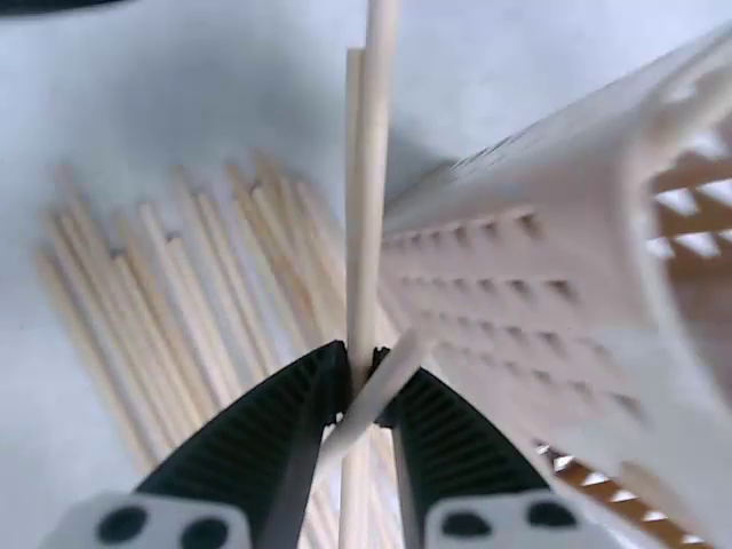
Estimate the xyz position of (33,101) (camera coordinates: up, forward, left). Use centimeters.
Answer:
(6.7, 19.7, 13.1)

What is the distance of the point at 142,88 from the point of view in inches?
8.21

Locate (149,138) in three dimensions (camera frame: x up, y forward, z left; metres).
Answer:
(0.055, 0.210, 0.092)

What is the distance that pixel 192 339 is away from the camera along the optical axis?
0.215 metres

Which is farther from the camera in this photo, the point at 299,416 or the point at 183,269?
the point at 183,269

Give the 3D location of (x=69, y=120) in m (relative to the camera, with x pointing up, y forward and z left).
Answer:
(0.060, 0.201, 0.120)

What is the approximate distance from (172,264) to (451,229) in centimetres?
12.5

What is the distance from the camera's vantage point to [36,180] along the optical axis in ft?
0.651

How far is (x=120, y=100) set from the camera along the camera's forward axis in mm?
206

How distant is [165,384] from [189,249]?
56mm

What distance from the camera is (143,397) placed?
21.0 centimetres

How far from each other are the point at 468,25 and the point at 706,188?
0.137 m

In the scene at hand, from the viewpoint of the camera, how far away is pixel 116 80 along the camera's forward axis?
206 millimetres

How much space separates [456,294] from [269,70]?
13.2 centimetres

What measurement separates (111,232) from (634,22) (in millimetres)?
286

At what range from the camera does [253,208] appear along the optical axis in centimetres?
22.3

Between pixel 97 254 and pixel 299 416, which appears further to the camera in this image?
pixel 97 254

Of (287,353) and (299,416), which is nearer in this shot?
(299,416)

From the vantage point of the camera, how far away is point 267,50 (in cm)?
22.3

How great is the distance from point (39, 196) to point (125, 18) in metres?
0.078

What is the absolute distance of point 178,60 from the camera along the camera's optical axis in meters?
0.213
